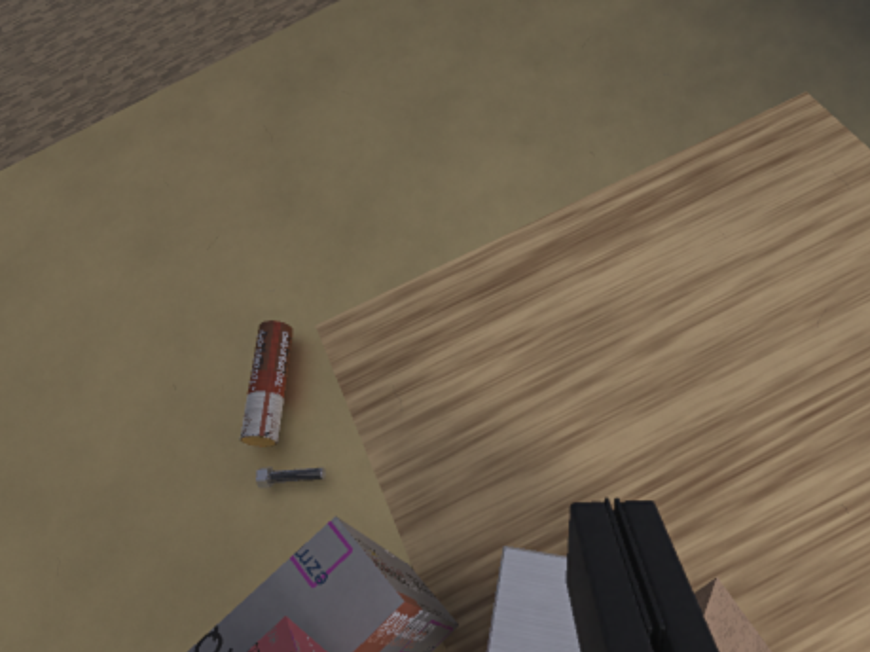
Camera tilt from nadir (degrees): 30 deg
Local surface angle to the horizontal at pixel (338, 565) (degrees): 0 deg
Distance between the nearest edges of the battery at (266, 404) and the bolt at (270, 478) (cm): 1.2 centimetres
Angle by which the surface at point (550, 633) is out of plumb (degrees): 90 deg
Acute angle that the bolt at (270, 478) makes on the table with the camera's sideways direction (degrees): 0 deg
